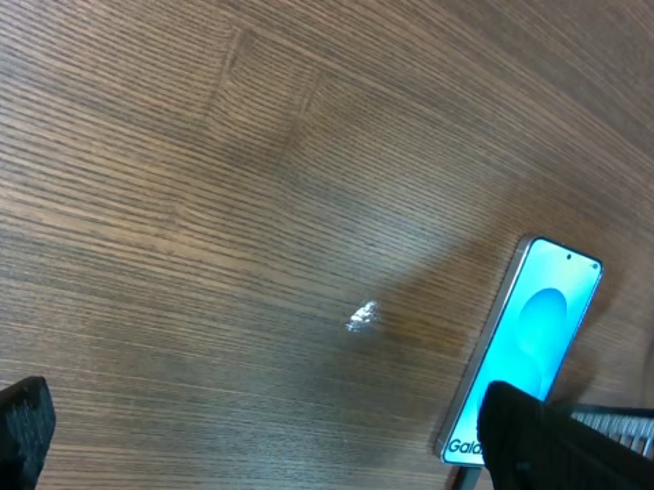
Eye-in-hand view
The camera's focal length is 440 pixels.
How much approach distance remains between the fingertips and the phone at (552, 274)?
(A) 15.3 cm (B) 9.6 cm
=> (A)
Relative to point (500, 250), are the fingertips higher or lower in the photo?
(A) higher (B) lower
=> (B)
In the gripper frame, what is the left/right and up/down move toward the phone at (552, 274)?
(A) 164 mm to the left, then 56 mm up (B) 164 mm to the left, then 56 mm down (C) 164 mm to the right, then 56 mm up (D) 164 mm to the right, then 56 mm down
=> (D)
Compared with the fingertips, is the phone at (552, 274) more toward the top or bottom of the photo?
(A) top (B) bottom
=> (A)
